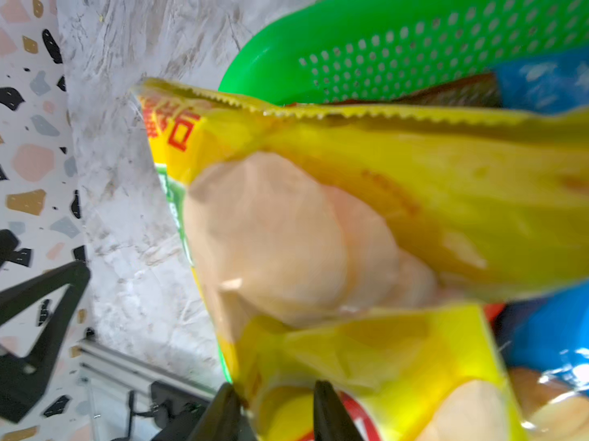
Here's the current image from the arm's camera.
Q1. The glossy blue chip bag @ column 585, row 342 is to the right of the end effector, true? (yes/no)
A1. yes

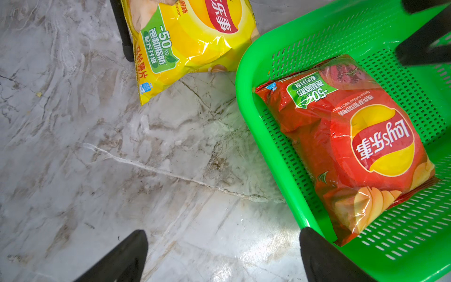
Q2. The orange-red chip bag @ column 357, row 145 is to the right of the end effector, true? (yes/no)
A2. yes

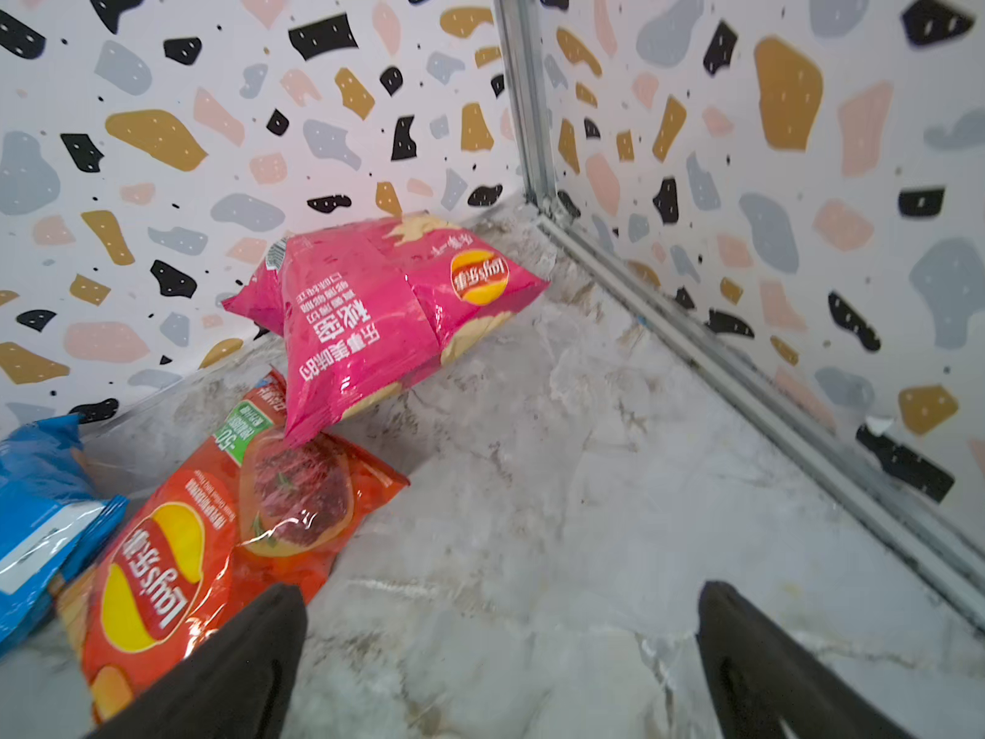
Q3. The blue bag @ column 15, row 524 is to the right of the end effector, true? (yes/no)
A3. no

